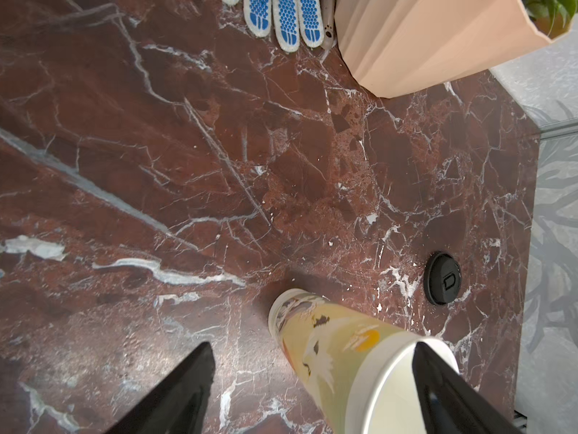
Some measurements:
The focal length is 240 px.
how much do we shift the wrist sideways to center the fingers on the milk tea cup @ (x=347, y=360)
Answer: 0.021 meters to the right, more or less.
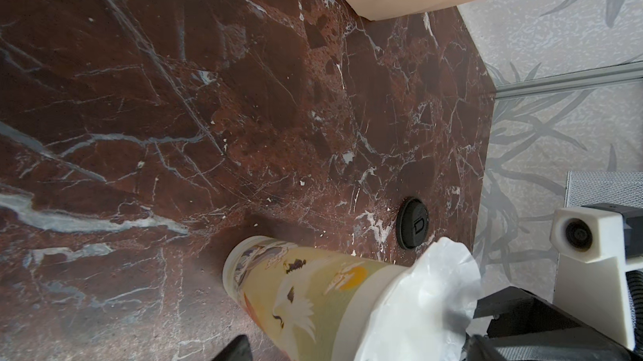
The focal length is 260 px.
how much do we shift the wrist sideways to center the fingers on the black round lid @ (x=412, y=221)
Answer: 0.089 meters to the right, more or less.
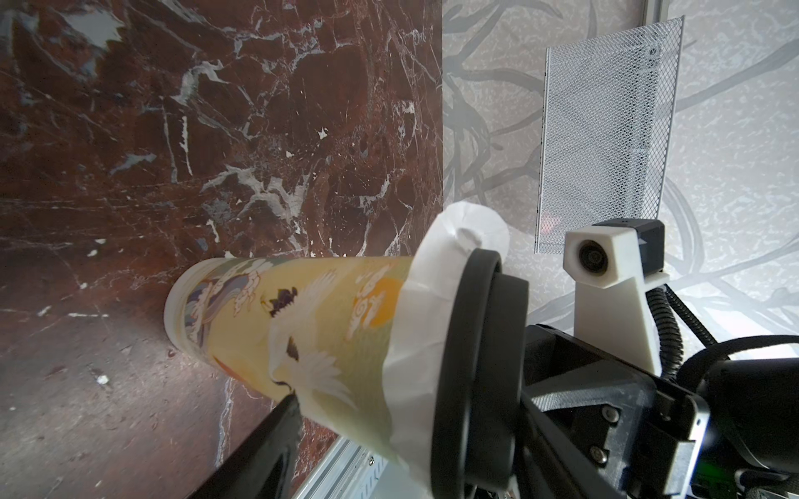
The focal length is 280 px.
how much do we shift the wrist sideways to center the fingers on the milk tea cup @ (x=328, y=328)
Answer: 0.024 meters to the left, more or less.
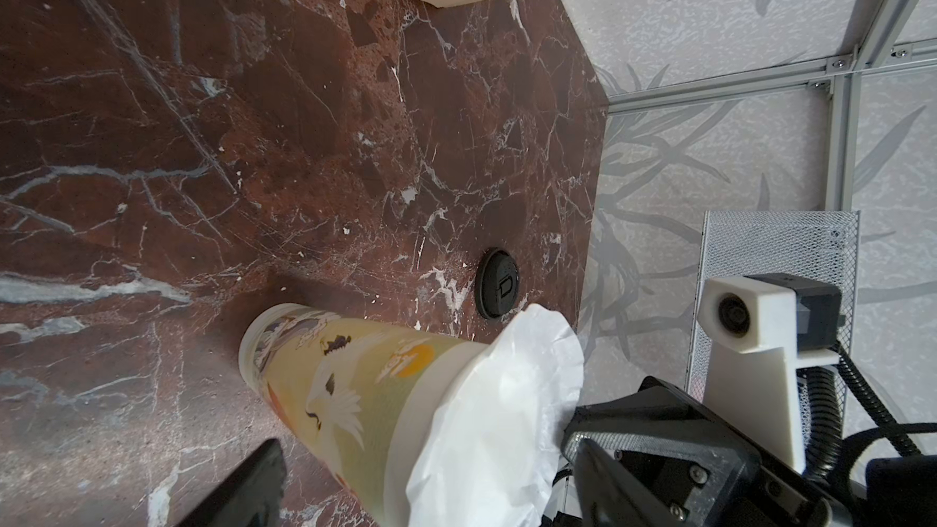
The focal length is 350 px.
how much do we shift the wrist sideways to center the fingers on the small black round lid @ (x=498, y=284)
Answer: 0.086 meters to the right, more or less.
